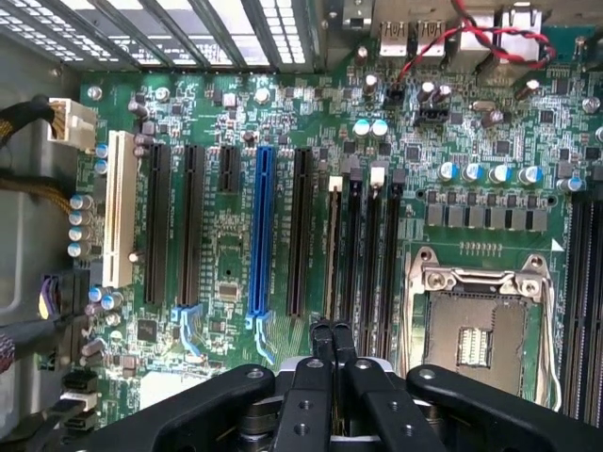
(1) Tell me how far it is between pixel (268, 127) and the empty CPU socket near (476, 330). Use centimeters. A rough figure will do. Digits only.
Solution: 16
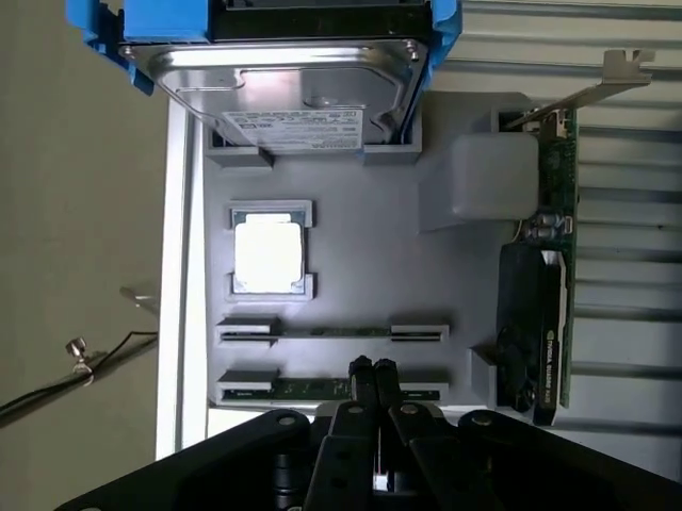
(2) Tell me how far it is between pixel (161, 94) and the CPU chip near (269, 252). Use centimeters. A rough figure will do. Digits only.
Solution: 110
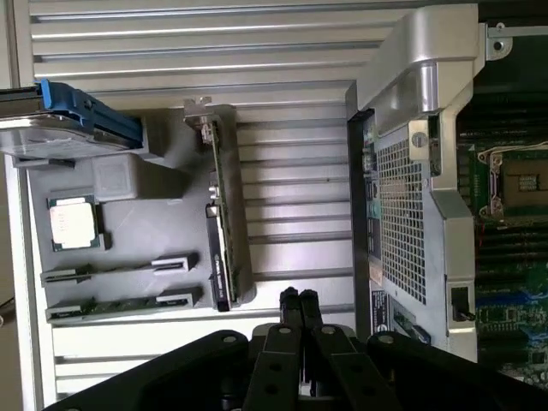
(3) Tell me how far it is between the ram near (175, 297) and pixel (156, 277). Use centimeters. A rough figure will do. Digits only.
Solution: 3
